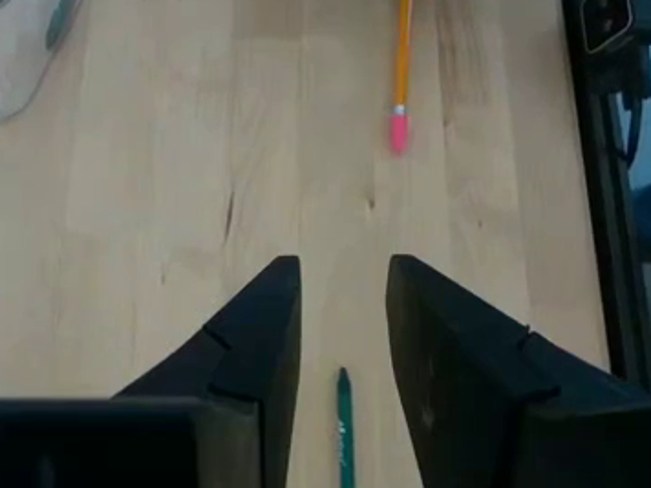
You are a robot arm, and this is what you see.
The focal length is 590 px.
Q1. If we only count the gripper's forward direction, how far is the pencil seen at (399, 123) from the fingertips? No need to be exact.
A1. around 28 centimeters

Q2. State whether the pencil seen at (399, 123) appears left or right of the gripper.
A2. right

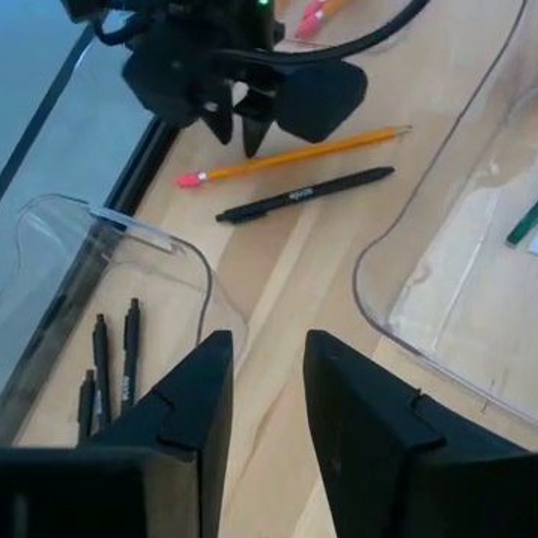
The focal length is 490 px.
Q3. If we only count the gripper's forward direction, how far is the pencil seen at (193, 179) from the fingertips? No need to be exact.
A3. around 34 centimeters

Q4. State whether the pen bin seen at (502, 314) appears left or right of the gripper.
A4. right

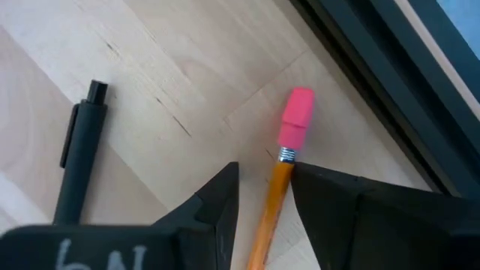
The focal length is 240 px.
Q5. State whether the black pen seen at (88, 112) appears left or right of the gripper.
A5. left

